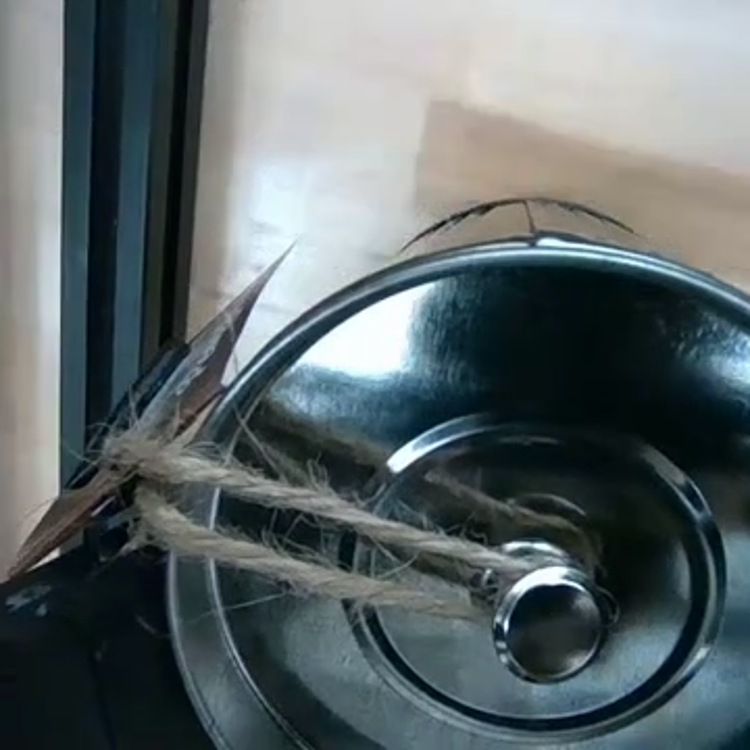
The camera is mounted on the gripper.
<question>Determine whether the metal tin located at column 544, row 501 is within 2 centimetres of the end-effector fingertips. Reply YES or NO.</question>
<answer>NO.</answer>
